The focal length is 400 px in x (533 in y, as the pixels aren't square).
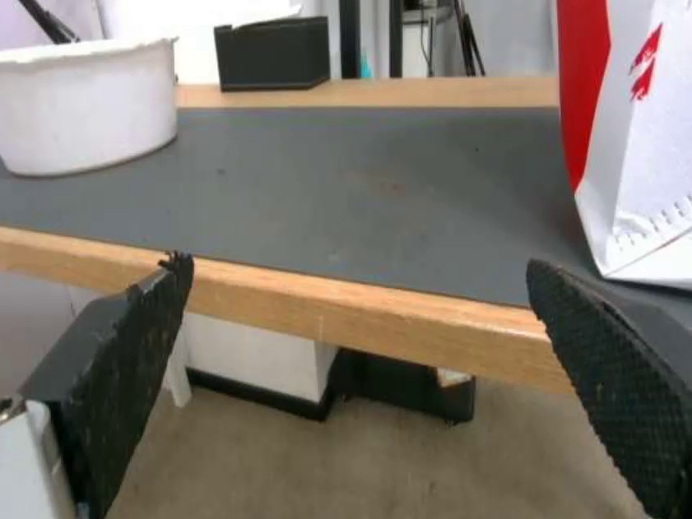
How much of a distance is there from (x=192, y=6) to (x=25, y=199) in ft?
2.211

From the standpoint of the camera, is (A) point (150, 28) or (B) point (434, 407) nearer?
(A) point (150, 28)

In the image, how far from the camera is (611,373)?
0.092 metres

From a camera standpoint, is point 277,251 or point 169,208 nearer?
point 277,251

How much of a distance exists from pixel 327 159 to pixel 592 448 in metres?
1.069

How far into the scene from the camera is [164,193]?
1.207ft

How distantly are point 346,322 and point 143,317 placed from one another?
16.1 centimetres

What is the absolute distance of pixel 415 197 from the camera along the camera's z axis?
329 mm

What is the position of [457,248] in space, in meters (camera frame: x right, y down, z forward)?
(0.074, -0.005, 0.268)

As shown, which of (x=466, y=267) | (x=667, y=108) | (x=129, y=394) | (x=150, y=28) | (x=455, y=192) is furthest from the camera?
(x=150, y=28)

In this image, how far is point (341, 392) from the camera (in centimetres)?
129.5

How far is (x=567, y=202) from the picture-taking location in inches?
12.04

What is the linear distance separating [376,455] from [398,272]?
3.127 ft

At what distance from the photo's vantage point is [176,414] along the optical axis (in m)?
1.280

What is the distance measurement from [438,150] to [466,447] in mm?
879

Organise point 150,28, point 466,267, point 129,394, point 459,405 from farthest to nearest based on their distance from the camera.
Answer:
point 459,405
point 150,28
point 466,267
point 129,394

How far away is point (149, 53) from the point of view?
0.425 metres

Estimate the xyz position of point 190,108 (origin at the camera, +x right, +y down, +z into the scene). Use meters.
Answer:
(-0.273, -0.198, 0.694)

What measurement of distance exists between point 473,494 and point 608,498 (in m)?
0.315

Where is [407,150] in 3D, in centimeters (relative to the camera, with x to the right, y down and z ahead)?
(6.4, -8.4, 42.0)

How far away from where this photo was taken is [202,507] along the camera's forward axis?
104.2 cm

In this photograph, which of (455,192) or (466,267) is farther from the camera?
(455,192)

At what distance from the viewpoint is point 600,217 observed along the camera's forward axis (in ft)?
0.733
